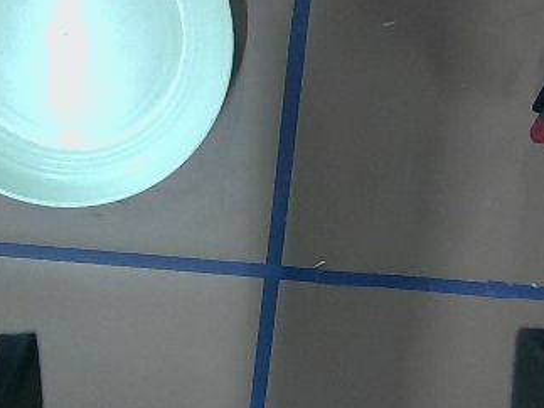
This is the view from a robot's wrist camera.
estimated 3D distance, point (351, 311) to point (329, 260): 3.9 cm
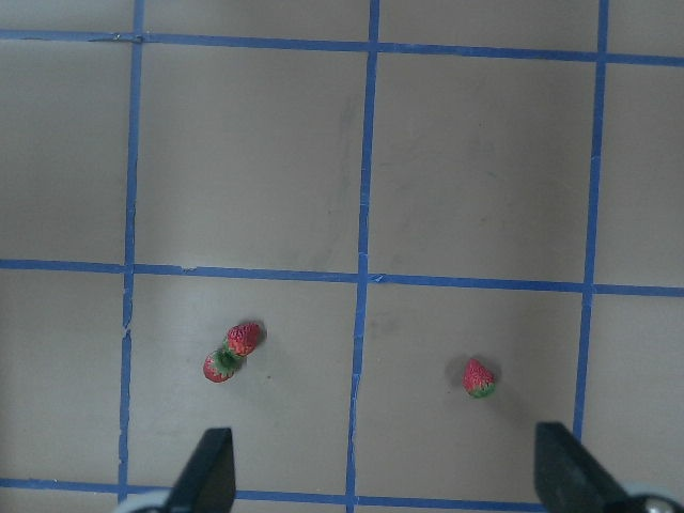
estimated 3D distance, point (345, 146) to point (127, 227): 24.0 cm
